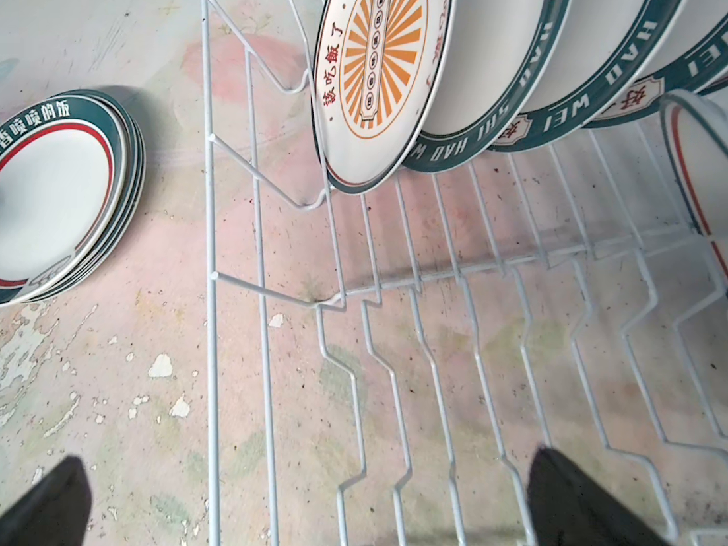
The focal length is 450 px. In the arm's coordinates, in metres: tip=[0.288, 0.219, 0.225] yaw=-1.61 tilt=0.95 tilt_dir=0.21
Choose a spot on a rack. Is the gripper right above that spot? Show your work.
Rack: at (550, 239)
Going straight down, the gripper lands at: (408, 458)
Gap right in the image ≈ 0.104 m
Gap up in the image ≈ 0.121 m
Image right, in the arm's axes = (cos(yaw), sin(yaw)) = (cos(-1.61), sin(-1.61)) = (-0.039, -0.999)
Image up, in the arm's axes = (-sin(yaw), cos(yaw)) = (0.999, -0.039)
Move = gap right * image right + gap up * image up = 0.104 * (-0.039, -0.999) + 0.121 * (0.999, -0.039) = (0.117, -0.109) m
New position = tip + move = (0.288, 0.219) + (0.117, -0.109) = (0.405, 0.110) m
Length of the move = sqrt(0.117^2 + (-0.109)^2) = 0.160 m
Lined up (within 0.02 m)? 0.160 >= 0.02, so no
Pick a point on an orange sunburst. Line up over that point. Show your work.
Orange sunburst: at (391, 16)
Going straight down, the gripper lands at: (408, 458)
Gap right in the image ≈ 0.025 m (as if seen from straight overhead; perspective puts the point's pixel left of the landing spot)
Gap up in the image ≈ 0.239 m
Image right, in the arm's axes = (cos(yaw), sin(yaw)) = (cos(-1.61), sin(-1.61)) = (-0.039, -0.999)
Image up, in the arm's axes = (-sin(yaw), cos(yaw)) = (0.999, -0.039)
Move = gap right * image right + gap up * image up = 0.025 * (-0.039, -0.999) + 0.239 * (0.999, -0.039) = (0.238, -0.034) m
New position = tip + move = (0.288, 0.219) + (0.238, -0.034) = (0.526, 0.185) m
Length of the move = sqrt(0.238^2 + (-0.034)^2) = 0.240 m
Lined up before the move (within 0.02 m)? 0.240 >= 0.02, so no
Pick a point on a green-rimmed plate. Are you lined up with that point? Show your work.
Green-rimmed plate: at (39, 181)
Going straight down, the gripper lands at: (408, 458)
Gap right in the image ≈ -0.336 m
Gap up in the image ≈ 0.229 m
Image right, in the arm's axes = (cos(yaw), sin(yaw)) = (cos(-1.61), sin(-1.61)) = (-0.039, -0.999)
Image up, in the arm's axes = (-sin(yaw), cos(yaw)) = (0.999, -0.039)
Move = gap right * image right + gap up * image up = -0.336 * (-0.039, -0.999) + 0.229 * (0.999, -0.039) = (0.242, 0.327) m
New position = tip + move = (0.288, 0.219) + (0.242, 0.327) = (0.530, 0.546) m
Length of the move = sqrt(0.242^2 + 0.327^2) = 0.407 m
Lined up (within 0.02 m)? 0.407 >= 0.02, so no
